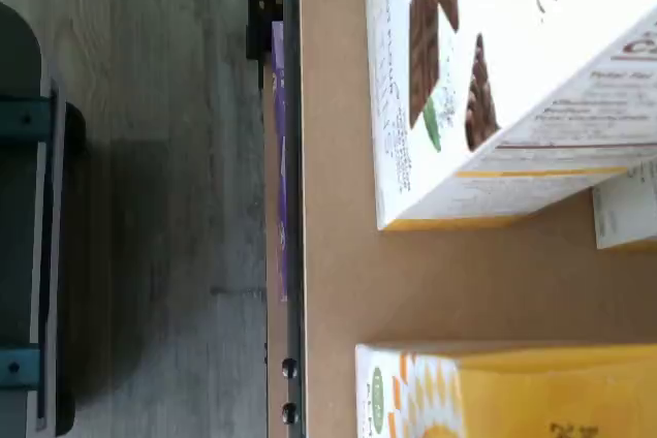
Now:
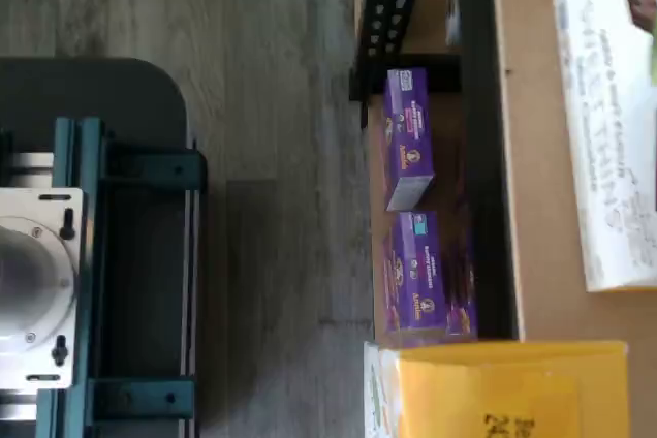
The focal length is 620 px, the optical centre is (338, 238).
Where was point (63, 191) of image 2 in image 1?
out of view
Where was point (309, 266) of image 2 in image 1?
[201, 232]
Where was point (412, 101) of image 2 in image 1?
hidden
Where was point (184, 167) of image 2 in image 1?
[33, 116]
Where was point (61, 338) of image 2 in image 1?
out of view
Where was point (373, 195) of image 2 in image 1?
[267, 159]
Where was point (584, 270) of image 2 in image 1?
[375, 206]
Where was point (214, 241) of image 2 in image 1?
[97, 205]
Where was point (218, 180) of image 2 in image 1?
[101, 140]
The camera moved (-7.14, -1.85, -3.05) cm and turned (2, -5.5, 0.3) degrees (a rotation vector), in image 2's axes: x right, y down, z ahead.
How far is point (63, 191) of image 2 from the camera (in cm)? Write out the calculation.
Match in image 1: out of view, so can't triangulate
Estimated depth ≈ 60.2 cm
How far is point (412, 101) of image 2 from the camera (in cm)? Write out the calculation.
Match in image 1: hidden, so can't triangulate
Estimated depth ≈ 77.5 cm
